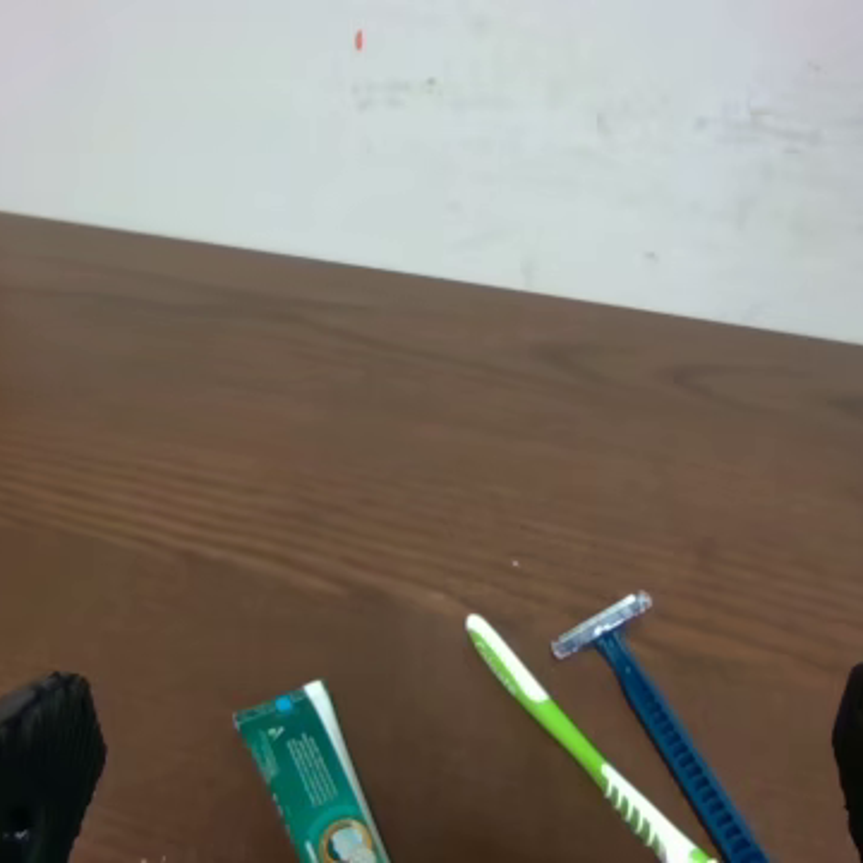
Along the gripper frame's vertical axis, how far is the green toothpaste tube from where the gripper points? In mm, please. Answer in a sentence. Aligning the fingers with the green toothpaste tube, as seen in the wrist camera, takes a vertical move of 135 mm down.
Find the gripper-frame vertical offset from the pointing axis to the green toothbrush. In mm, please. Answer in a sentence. In the tool frame, the green toothbrush's up/down displacement from the approach line is 147 mm down.
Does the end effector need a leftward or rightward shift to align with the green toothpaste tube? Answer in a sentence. The green toothpaste tube is positioned to the gripper's left.
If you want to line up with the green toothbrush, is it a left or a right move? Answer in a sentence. The side of the gripper that the green toothbrush is on is the right.
